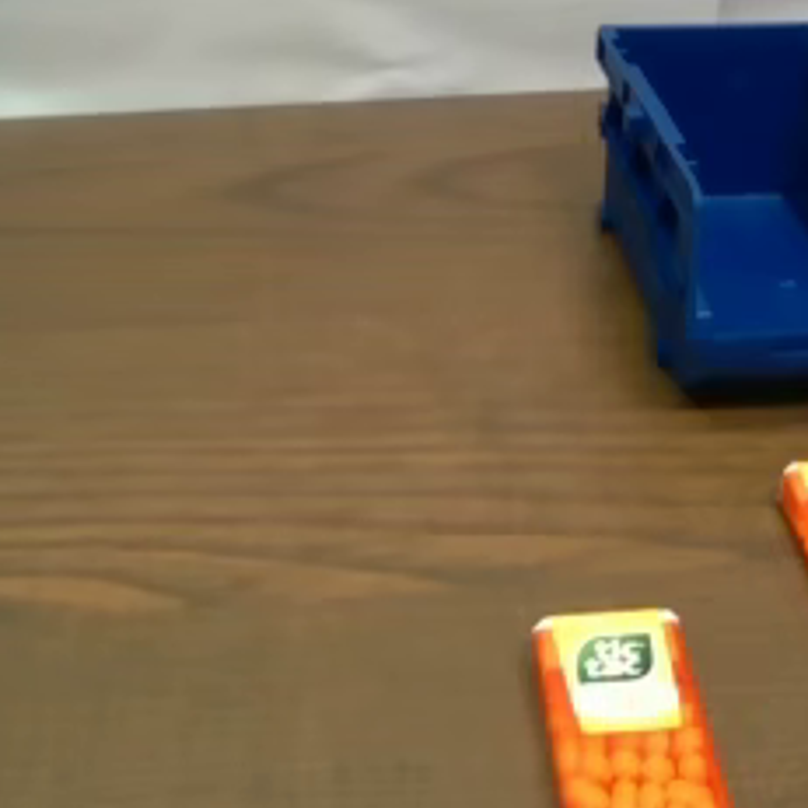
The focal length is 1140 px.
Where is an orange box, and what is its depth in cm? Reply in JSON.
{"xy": [631, 746], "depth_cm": 27.1}
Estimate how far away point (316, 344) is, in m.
0.43
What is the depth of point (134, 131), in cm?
59.8
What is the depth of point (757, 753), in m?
0.28
